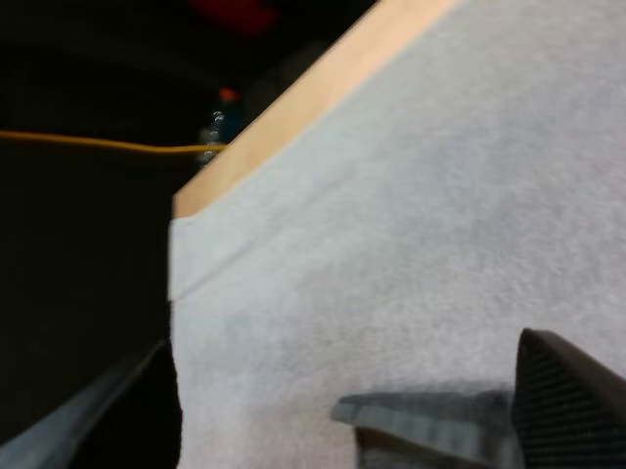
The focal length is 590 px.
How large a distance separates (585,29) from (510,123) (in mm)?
59

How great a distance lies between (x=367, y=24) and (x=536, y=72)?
0.149 metres

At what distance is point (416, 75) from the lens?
0.383 m

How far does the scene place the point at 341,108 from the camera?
44.6 centimetres

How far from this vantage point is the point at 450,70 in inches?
14.13

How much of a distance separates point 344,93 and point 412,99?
0.236 feet

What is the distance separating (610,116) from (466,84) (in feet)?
0.287

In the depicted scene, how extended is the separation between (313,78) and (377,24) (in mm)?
81

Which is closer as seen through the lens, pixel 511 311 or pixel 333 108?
pixel 511 311

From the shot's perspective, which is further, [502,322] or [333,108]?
[333,108]

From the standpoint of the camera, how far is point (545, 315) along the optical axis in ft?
1.005

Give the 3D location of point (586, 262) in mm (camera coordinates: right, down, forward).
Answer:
(129, 9, 290)

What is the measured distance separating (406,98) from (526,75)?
8.6cm

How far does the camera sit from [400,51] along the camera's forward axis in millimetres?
392

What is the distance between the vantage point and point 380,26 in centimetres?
41.4

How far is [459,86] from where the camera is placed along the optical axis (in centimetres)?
35.4

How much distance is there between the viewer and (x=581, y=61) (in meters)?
0.304

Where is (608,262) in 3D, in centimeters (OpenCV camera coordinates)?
(13.6, 0.9, 28.2)

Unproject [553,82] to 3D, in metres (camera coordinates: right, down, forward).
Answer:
(0.122, -0.085, 0.315)

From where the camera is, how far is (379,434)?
0.407 metres
